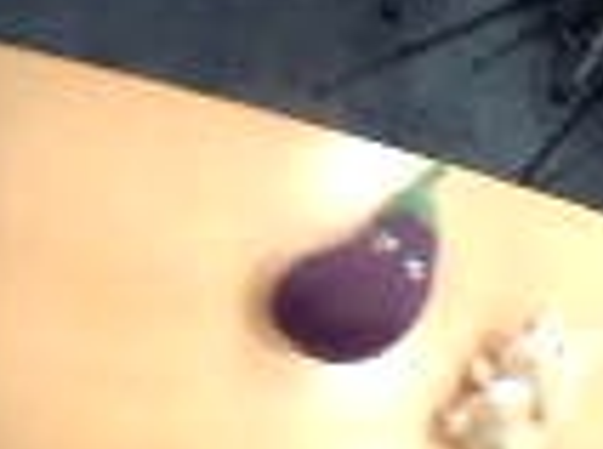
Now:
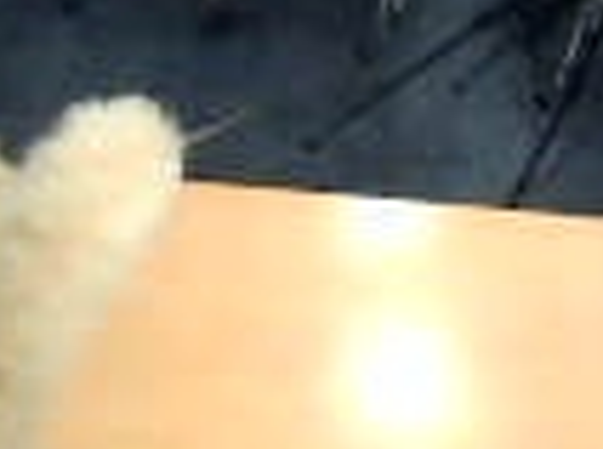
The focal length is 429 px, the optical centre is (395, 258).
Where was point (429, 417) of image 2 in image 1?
[417, 390]
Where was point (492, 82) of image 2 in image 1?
[511, 66]
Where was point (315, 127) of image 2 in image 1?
[327, 76]
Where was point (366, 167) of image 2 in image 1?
[374, 125]
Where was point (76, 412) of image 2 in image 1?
[32, 327]
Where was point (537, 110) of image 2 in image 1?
[550, 103]
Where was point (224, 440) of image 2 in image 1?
[195, 382]
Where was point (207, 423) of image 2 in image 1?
[178, 360]
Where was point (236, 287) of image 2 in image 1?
[234, 213]
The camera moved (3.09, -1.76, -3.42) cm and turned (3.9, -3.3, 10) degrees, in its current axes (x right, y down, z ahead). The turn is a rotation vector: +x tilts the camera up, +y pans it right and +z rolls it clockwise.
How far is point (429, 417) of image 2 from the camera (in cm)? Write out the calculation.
Match in image 1: (417, 390)
Lens distortion: too large to triangulate
Estimated depth ~ 40.4 cm
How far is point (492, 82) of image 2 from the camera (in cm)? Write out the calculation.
Match in image 1: (511, 66)
Lens distortion: too large to triangulate
Estimated depth ~ 161.4 cm
